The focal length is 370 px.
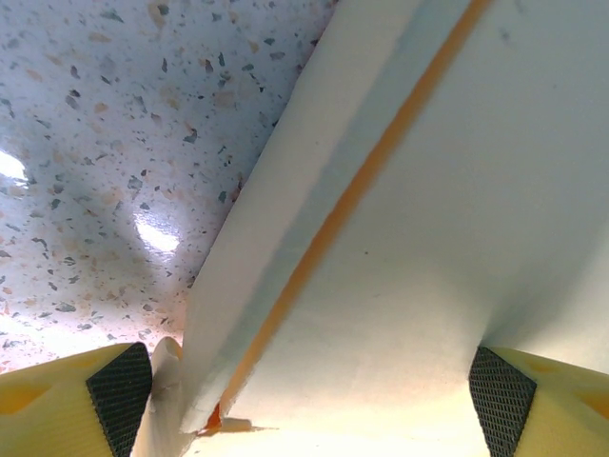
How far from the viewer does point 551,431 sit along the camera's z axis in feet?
0.209

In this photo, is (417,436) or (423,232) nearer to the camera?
(423,232)

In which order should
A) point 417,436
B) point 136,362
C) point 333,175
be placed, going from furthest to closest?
point 417,436
point 136,362
point 333,175

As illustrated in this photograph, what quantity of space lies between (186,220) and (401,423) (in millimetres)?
83

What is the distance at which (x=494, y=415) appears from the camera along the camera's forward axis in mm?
82

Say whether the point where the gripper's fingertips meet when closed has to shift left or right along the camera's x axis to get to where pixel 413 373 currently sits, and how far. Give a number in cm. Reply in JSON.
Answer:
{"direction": "right", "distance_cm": 2.6}

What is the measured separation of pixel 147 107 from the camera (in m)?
0.080

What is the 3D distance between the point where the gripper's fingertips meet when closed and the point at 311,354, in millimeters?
18

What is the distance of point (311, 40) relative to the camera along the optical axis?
8.2 centimetres

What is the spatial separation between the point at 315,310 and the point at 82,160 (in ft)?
0.200

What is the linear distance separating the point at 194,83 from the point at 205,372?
0.061 m

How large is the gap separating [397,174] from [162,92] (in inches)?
2.10

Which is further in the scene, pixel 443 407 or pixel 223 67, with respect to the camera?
pixel 443 407

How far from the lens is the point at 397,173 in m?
0.061

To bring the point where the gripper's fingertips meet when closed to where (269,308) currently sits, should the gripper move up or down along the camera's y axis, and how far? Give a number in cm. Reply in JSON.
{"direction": "up", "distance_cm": 1.9}

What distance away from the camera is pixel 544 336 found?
0.098 metres

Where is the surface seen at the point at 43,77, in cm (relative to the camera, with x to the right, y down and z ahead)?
(-5.1, -3.0, 7.2)

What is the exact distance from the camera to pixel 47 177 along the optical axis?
0.081m

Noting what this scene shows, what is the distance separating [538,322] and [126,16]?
4.58 inches

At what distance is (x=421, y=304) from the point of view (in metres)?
0.078

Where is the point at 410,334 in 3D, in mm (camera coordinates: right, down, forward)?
(24, 24, 83)

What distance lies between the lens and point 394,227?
6.6 cm

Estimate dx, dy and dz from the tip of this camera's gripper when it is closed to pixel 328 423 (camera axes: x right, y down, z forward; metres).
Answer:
(0.005, 0.016, 0.001)

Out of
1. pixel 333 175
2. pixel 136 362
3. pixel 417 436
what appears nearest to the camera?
pixel 333 175

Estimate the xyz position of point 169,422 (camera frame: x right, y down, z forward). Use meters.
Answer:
(-0.031, 0.044, 0.084)

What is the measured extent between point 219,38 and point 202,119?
0.057 feet
